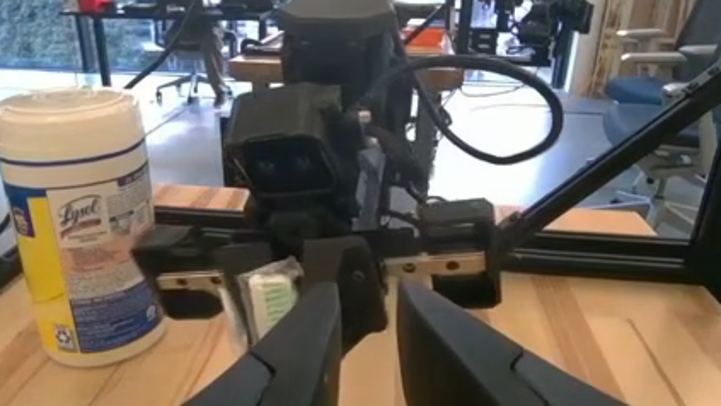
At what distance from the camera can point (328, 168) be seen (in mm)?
255

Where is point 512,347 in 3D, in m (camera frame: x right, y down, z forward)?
(0.021, 0.020, 0.077)

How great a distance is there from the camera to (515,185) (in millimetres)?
2999

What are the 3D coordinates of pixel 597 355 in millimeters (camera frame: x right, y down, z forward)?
(206, 133, 495)

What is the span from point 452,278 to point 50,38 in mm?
5333

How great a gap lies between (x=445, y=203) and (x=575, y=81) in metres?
4.835

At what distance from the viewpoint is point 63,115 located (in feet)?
1.221

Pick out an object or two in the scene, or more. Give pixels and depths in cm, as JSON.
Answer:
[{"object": "large white tub", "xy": [82, 227], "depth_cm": 39.5}]

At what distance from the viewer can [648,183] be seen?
2964 mm

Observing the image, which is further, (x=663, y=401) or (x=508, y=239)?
(x=508, y=239)

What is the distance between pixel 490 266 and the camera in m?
0.257

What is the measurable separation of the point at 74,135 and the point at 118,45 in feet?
15.251

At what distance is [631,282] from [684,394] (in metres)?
0.174

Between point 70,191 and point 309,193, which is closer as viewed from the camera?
point 309,193

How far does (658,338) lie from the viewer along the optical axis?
0.521m

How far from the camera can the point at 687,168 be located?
234.8 cm

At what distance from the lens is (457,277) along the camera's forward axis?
26.3 centimetres

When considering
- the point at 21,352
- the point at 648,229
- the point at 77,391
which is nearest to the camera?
the point at 77,391
